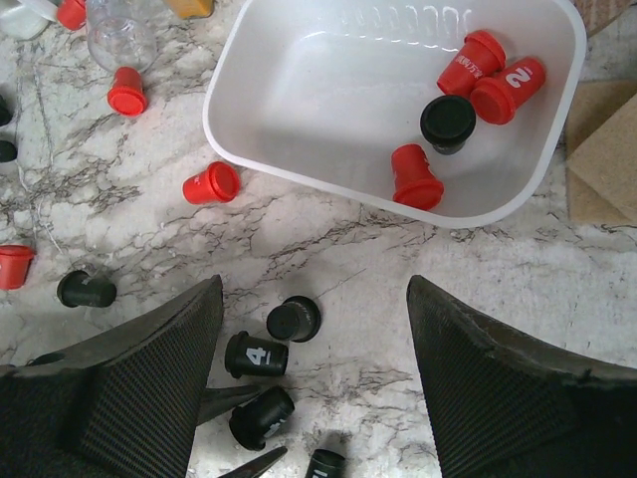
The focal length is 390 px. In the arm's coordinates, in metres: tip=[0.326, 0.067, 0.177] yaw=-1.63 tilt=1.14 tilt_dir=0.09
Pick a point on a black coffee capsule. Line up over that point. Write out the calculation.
Black coffee capsule: pixel (255, 420)
Going straight down, the gripper lands at: (382, 311)
Error right in the picture ≈ -0.094 m
Error up in the picture ≈ -0.079 m
Picture right, in the arm's axes = (cos(yaw), sin(yaw)) = (cos(-1.63), sin(-1.63)) = (-0.059, -0.998)
Picture up, in the arm's axes = (-sin(yaw), cos(yaw)) = (0.998, -0.059)
Move = error right × picture right + error up × picture up = -0.094 × (-0.059, -0.998) + (-0.079) × (0.998, -0.059) = (-0.073, 0.098) m
New position = tip + move = (0.326, 0.067) + (-0.073, 0.098) = (0.253, 0.165) m
Length of the move = √((-0.073)² + 0.098²) = 0.122 m
Lined up before moving (within 0.02 m)? 0.122 ≥ 0.02, so no
